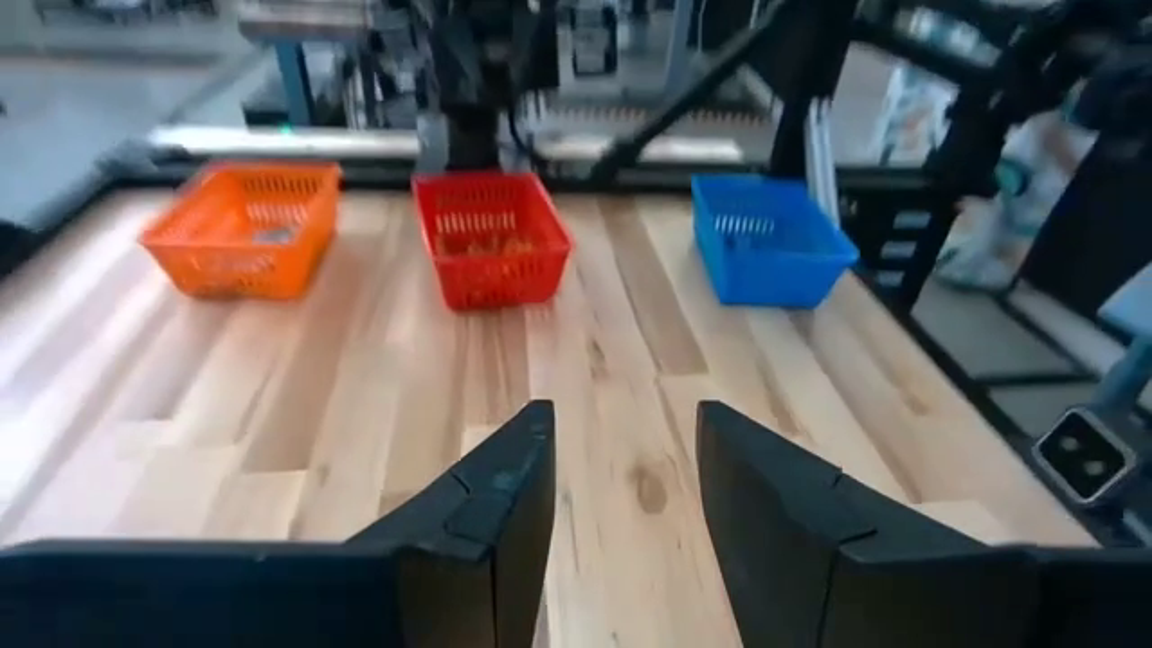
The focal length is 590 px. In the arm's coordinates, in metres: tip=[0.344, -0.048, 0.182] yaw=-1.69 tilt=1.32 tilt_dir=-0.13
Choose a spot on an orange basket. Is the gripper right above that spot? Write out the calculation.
Orange basket: at (209, 251)
Spot straight below the gripper: below the picture
Offset right in the picture ≈ -0.277 m
Offset up in the picture ≈ 0.303 m
Picture right, in the arm's axes = (cos(yaw), sin(yaw)) = (cos(-1.69), sin(-1.69)) = (-0.119, -0.993)
Picture up, in the arm's axes = (-sin(yaw), cos(yaw)) = (0.993, -0.119)
Move = offset right · picture right + offset up · picture up = -0.277 · (-0.119, -0.993) + 0.303 · (0.993, -0.119) = (0.334, 0.239) m
Goal = tip + move = (0.344, -0.048) + (0.334, 0.239) = (0.678, 0.191) m
Length of the move = √(0.334² + 0.239²) = 0.411 m
Lined up (within 0.02 m)? 0.411 ≥ 0.02, so no
